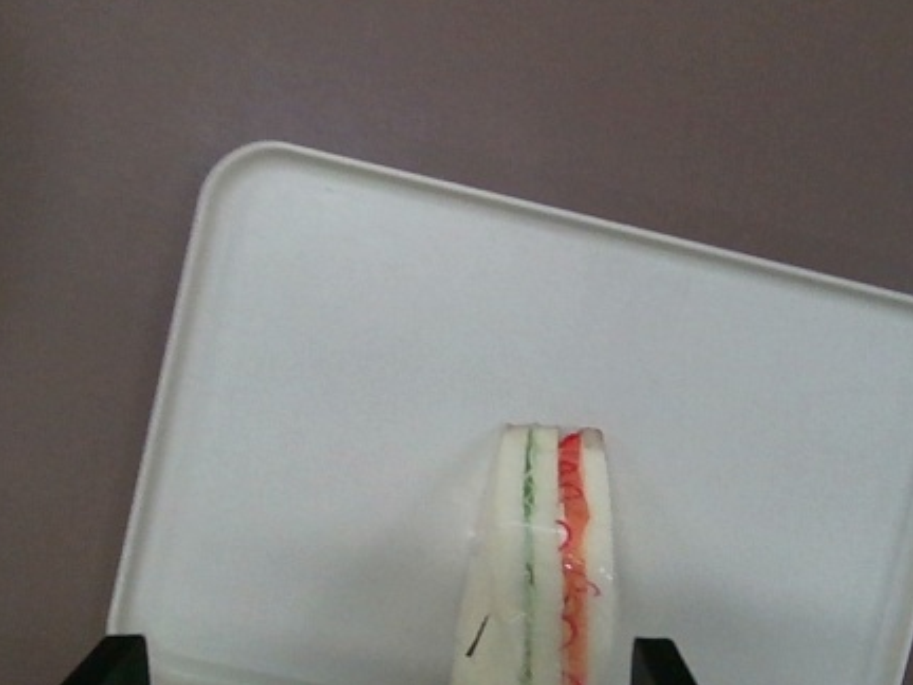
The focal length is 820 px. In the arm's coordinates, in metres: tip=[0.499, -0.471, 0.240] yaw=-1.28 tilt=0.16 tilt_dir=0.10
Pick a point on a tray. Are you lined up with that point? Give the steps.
Tray: pixel (375, 313)
Where the gripper would land: (415, 492)
Offset right in the image ≈ -0.018 m
Offset up in the image ≈ 0.085 m
Image right, in the arm's axes = (cos(yaw), sin(yaw)) = (cos(-1.28), sin(-1.28)) = (0.287, -0.958)
Image up, in the arm's axes = (-sin(yaw), cos(yaw)) = (0.958, 0.287)
Move = offset right × image right + offset up × image up = -0.018 × (0.287, -0.958) + 0.085 × (0.958, 0.287) = (0.076, 0.042) m
Target = tip + move = (0.499, -0.471) + (0.076, 0.042) = (0.575, -0.429) m
Distance to move = √(0.076² + 0.042²) = 0.087 m
Lined up (within 0.02 m)? 0.087 ≥ 0.02, so no
